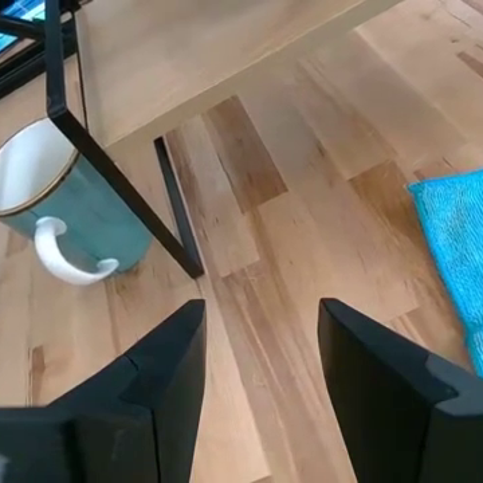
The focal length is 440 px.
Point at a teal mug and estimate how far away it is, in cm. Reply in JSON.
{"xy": [44, 192], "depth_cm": 29.6}
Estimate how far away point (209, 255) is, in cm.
36.3
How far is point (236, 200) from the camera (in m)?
0.382
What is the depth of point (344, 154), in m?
0.361
